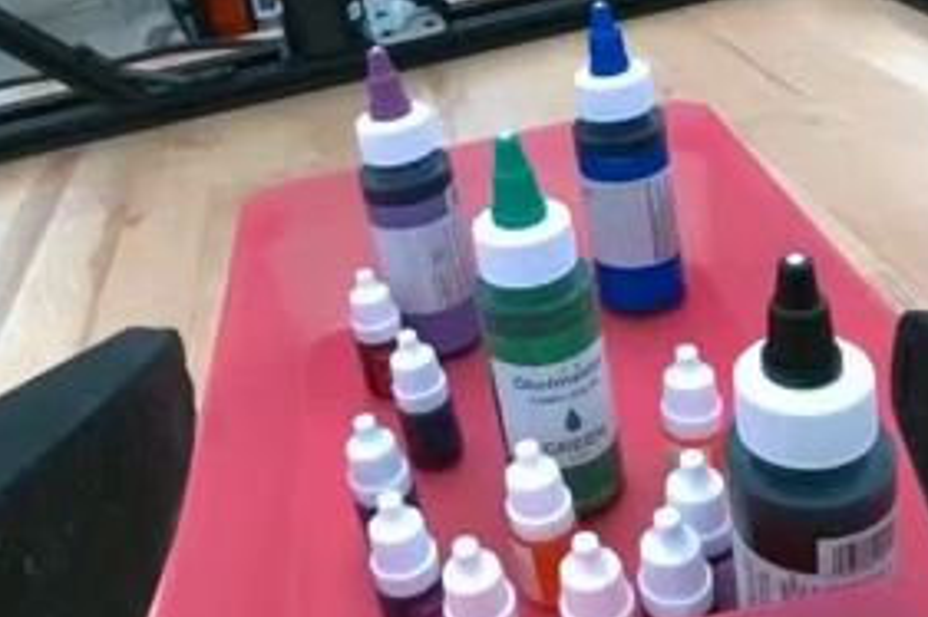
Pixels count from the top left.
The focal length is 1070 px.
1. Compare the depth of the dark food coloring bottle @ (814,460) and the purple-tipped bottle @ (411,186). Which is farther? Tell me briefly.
I'd go with the purple-tipped bottle.
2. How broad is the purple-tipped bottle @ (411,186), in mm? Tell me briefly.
I'd say 32 mm.
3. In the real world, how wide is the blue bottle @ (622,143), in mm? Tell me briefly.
Maybe 34 mm.
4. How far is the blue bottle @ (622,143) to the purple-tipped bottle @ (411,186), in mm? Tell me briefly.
Roughly 77 mm in a straight line.
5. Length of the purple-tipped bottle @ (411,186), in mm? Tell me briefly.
118 mm end to end.
